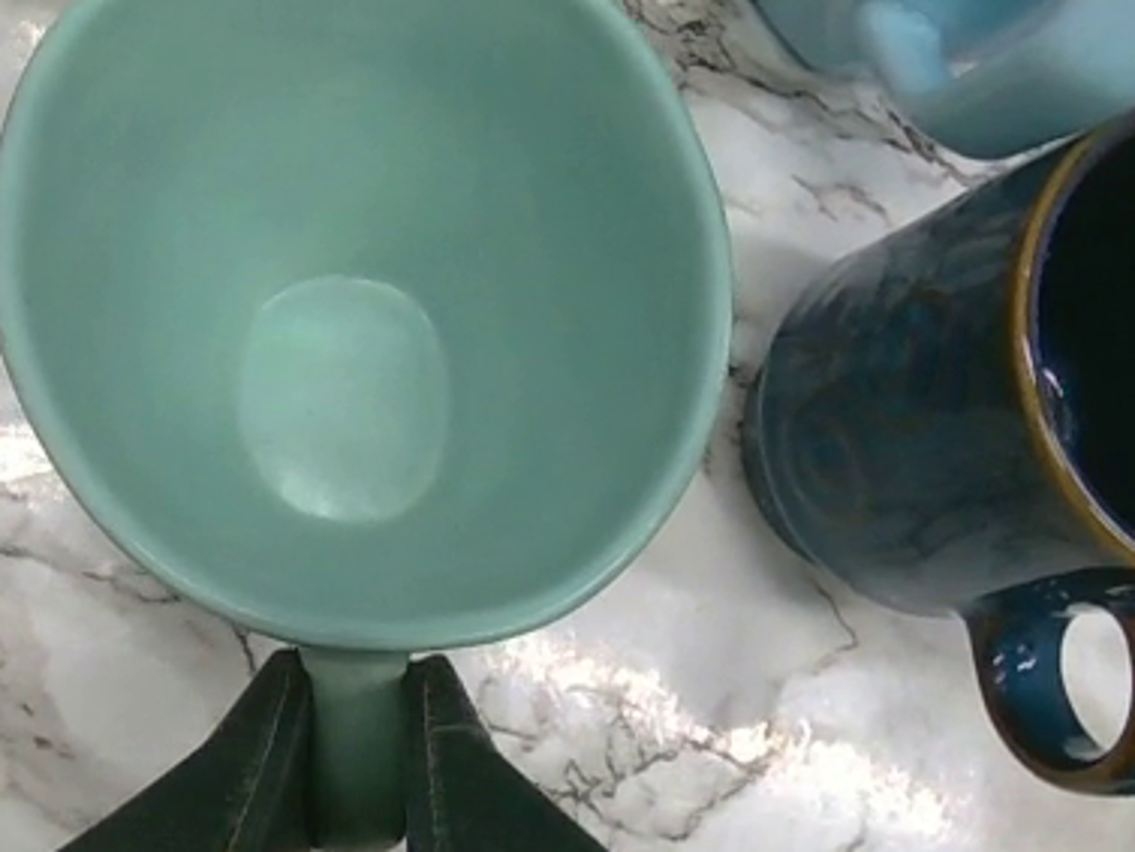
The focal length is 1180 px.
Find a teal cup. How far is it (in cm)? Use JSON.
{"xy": [356, 251], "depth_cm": 18.7}
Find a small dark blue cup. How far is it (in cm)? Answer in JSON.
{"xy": [1079, 389], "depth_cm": 19.6}
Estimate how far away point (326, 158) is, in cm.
16.8
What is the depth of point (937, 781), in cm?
21.7
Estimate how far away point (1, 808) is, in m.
0.18
